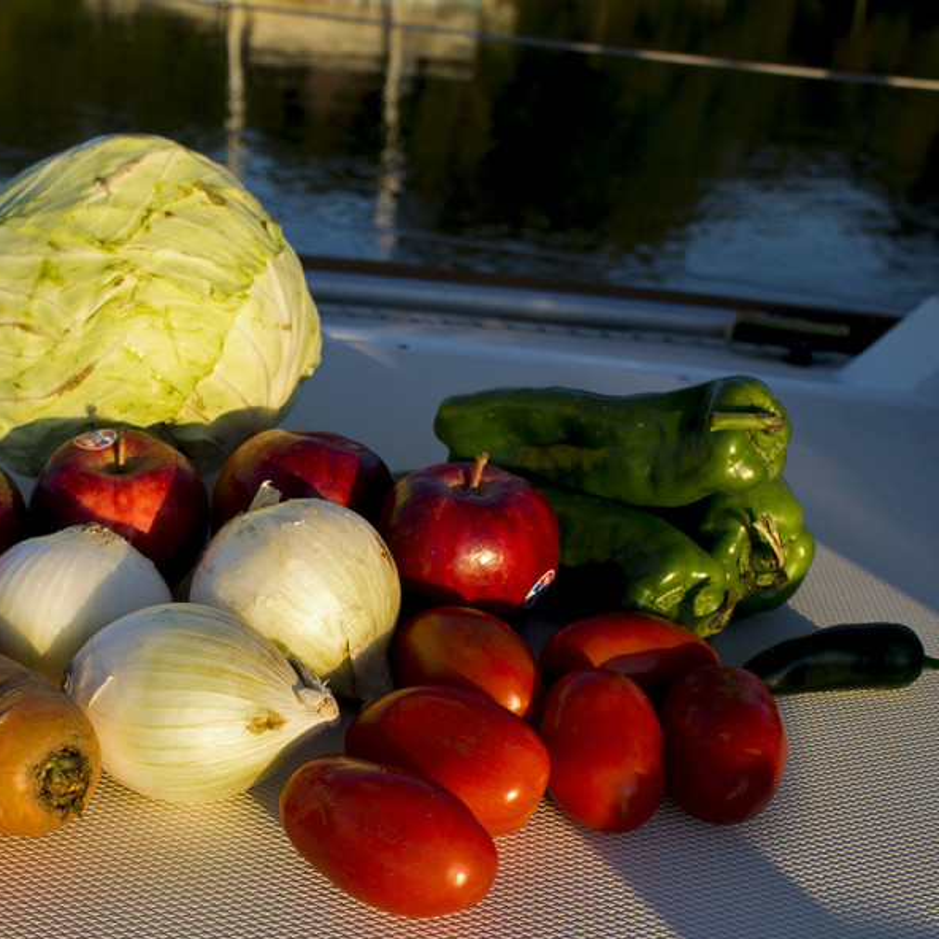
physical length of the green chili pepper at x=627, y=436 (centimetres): 15.5
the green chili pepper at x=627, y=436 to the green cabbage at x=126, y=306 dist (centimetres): 23.2
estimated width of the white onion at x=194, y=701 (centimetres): 7.1
